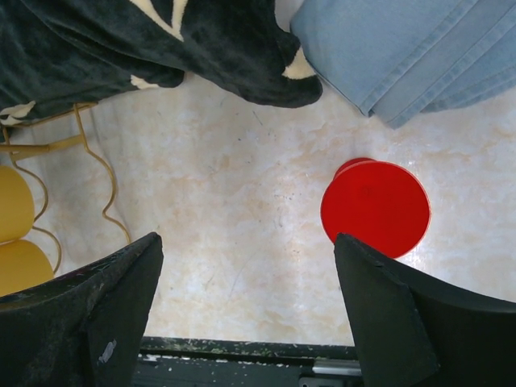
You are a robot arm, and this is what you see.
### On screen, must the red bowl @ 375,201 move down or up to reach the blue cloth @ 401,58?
up

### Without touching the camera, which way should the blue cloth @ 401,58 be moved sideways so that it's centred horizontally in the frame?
left

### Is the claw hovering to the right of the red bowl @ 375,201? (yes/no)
No

